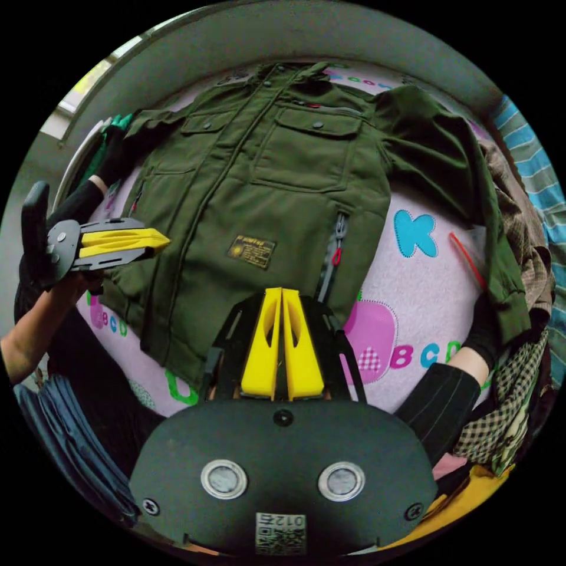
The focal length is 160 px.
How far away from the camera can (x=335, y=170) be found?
0.177m

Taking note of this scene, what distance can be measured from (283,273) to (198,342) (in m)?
0.140

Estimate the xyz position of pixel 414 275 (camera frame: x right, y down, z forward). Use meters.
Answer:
(0.173, -0.015, 0.179)

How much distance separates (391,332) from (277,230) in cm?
19.0

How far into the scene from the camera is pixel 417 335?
0.580 ft

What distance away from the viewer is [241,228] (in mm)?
189

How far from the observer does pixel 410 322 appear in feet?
0.587

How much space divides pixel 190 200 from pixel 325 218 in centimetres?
19.3

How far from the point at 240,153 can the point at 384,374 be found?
383 mm

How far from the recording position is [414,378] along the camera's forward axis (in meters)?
0.176

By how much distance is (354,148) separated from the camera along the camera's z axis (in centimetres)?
16.8

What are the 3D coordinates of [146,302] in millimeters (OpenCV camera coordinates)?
(-220, 24, 207)

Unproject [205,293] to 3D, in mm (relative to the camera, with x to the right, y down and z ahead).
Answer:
(-100, 9, 193)

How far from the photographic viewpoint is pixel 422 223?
17.8cm

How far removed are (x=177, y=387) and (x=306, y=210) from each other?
0.345m

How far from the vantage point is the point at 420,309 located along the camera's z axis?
177mm

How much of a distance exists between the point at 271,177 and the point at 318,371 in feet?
0.732

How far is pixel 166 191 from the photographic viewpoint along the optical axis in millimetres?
211
